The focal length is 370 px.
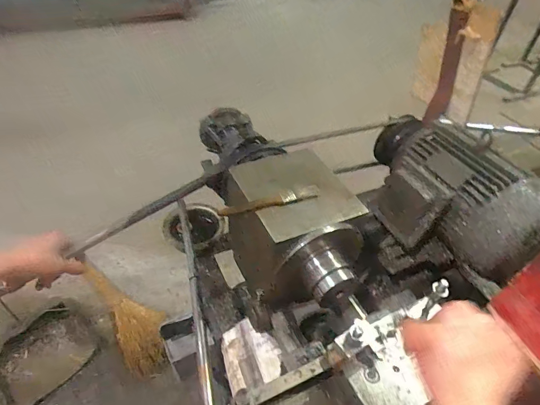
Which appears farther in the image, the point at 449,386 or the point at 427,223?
the point at 427,223

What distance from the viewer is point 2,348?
1327 millimetres

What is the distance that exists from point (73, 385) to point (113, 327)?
0.750ft

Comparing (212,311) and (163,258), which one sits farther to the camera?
(163,258)

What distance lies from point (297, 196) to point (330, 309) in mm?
226

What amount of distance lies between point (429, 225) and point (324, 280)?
285 millimetres

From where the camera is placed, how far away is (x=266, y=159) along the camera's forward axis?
0.626 m

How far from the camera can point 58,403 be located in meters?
1.270

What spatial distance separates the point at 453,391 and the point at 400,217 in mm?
488

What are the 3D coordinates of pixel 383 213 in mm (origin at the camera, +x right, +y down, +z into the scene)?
(240, 24, 781)

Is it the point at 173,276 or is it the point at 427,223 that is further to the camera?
the point at 173,276

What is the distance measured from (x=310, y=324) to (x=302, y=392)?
170 millimetres

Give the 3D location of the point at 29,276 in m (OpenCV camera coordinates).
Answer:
(-0.351, 0.108, 0.542)

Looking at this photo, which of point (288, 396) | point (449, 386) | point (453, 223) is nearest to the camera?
point (449, 386)

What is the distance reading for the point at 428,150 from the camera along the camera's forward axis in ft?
2.443

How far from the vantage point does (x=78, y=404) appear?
4.195 feet

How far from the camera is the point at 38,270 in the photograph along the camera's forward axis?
0.532m

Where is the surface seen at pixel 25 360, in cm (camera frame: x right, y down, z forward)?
(-87.7, 56.7, 133.1)

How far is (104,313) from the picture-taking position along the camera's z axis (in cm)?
151.5

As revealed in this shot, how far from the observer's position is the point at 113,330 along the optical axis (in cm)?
146.3

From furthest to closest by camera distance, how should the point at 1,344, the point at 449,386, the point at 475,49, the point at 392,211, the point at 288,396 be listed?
the point at 1,344
the point at 475,49
the point at 392,211
the point at 288,396
the point at 449,386

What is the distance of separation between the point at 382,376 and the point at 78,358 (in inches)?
51.33

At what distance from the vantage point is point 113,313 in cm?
151.3
